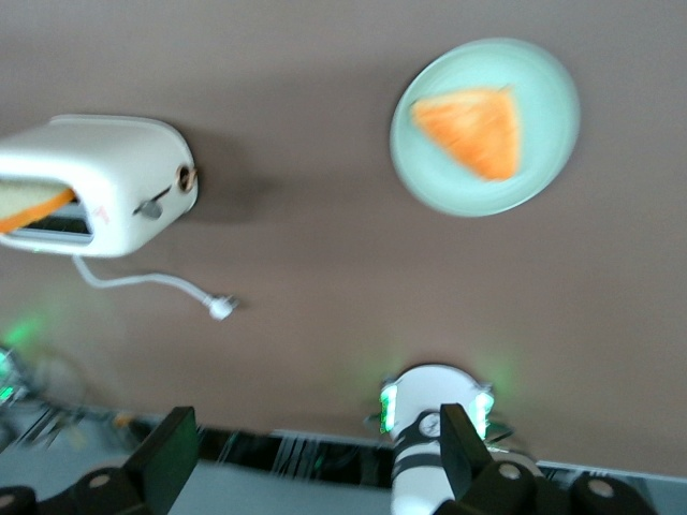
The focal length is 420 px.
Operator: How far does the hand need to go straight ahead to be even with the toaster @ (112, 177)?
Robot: 12.2 inches ahead.
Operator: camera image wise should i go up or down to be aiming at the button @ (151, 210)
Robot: Move up in the image.
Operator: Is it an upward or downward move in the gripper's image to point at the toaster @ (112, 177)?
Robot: Nudge it up.
